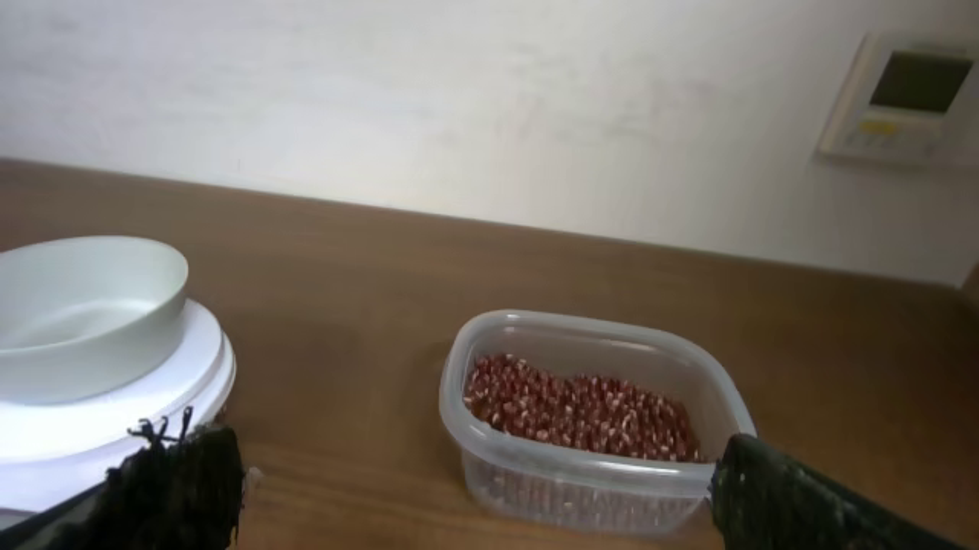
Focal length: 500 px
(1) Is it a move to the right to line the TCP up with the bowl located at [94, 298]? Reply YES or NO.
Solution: NO.
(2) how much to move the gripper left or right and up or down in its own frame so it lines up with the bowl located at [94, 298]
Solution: 26.0 cm left / 7.8 cm down.
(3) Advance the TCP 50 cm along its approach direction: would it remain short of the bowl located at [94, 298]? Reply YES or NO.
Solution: NO.
